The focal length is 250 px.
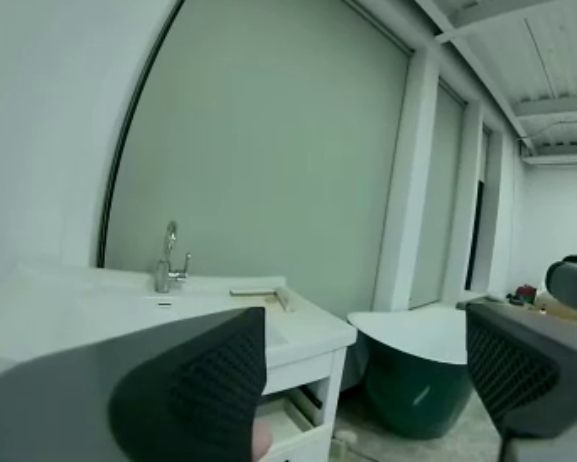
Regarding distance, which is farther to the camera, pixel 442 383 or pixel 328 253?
pixel 328 253

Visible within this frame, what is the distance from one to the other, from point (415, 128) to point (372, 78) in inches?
17.94

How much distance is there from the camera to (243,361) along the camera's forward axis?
0.089 metres

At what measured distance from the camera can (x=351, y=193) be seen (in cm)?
146.3

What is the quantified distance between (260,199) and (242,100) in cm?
45.9

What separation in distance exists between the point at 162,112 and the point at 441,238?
217.4 cm

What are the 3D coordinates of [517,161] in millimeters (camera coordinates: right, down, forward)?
(3134, -893, 2512)

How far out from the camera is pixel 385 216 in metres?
1.634

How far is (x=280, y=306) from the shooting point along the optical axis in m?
0.998

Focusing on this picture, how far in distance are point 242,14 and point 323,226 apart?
115.3 cm

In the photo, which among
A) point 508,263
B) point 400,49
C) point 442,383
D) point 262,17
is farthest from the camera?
point 508,263

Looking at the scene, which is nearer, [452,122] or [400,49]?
[400,49]

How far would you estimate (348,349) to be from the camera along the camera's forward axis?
1361 millimetres

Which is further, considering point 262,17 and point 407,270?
point 407,270

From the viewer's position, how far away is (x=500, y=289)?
264.9 centimetres

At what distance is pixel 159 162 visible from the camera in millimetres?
1008

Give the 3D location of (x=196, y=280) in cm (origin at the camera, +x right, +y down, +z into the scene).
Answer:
(-34.9, 19.0, 101.6)

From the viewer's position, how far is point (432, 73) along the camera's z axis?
1427 millimetres

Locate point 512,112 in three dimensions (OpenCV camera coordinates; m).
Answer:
(2.399, -1.274, 1.872)

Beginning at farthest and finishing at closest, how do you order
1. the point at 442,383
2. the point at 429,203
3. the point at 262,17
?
the point at 429,203
the point at 262,17
the point at 442,383

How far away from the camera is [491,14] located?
36.40 inches

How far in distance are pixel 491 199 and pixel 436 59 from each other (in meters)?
1.854

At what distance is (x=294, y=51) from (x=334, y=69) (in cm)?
26.6
